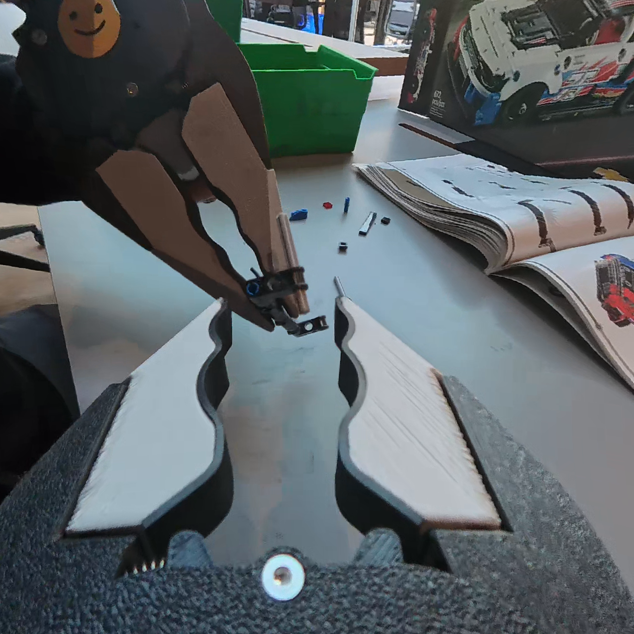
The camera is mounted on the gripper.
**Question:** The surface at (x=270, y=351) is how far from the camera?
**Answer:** 0.258 metres.

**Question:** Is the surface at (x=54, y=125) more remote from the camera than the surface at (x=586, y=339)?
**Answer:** No.

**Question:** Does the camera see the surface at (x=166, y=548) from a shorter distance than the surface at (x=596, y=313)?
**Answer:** Yes.

